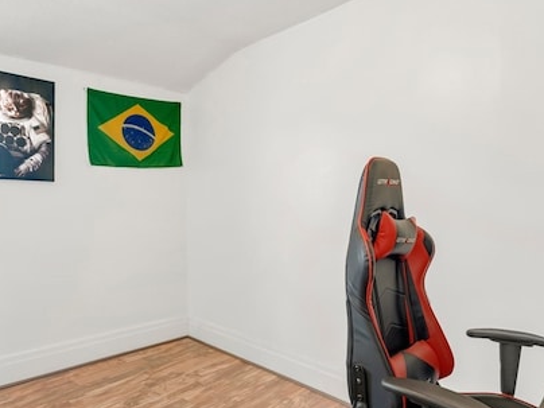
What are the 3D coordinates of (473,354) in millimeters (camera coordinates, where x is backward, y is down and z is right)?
(-2183, 772, 1005)

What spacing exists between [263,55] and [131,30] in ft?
3.31

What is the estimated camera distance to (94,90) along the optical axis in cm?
300

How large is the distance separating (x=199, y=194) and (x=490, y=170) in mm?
2273

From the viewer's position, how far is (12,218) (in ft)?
8.45

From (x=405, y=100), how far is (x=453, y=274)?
992 mm

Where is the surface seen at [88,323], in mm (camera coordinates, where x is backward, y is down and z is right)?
(-2972, 971, -1489)

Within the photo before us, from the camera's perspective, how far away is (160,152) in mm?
3486

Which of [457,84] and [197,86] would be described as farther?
[197,86]

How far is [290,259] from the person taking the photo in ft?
9.57

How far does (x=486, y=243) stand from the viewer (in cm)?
215

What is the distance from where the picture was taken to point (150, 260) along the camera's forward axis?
3426mm

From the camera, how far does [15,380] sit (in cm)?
254

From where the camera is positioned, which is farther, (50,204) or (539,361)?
(50,204)

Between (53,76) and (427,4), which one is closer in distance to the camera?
(427,4)

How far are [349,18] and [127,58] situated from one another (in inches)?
64.6

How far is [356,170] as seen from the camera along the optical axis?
2.58 m

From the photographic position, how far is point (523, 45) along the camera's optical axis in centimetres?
203

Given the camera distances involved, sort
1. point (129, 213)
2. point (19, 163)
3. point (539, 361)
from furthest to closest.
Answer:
point (129, 213)
point (19, 163)
point (539, 361)

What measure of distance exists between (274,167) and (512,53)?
1.53 meters

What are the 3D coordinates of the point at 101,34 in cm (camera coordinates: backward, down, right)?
(-255, -117, -118)

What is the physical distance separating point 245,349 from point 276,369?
1.09 ft

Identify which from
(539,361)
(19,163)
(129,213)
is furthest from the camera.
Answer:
(129,213)
